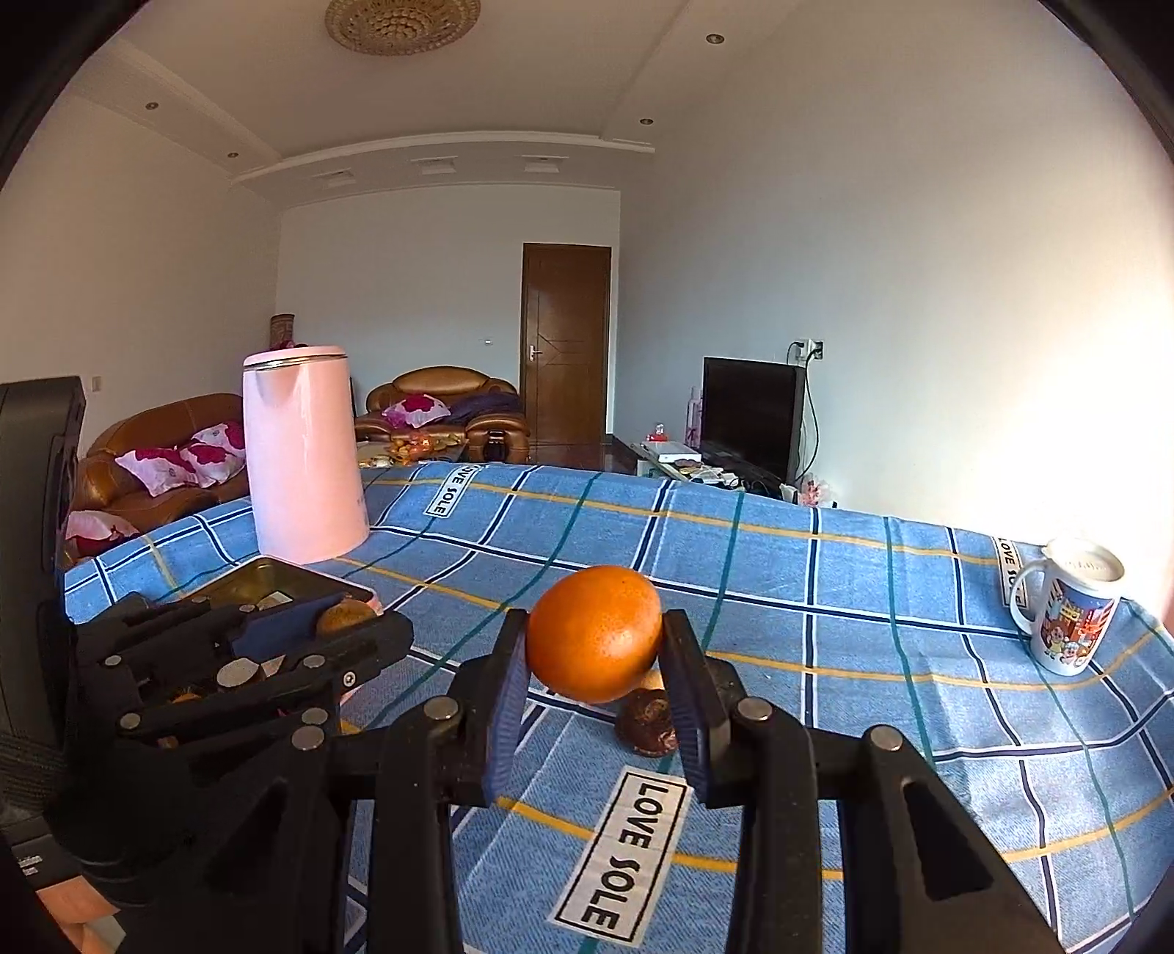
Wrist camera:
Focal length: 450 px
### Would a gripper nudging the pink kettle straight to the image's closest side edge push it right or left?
left

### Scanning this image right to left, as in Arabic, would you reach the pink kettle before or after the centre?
after

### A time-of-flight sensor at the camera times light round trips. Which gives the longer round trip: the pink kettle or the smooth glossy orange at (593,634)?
the pink kettle

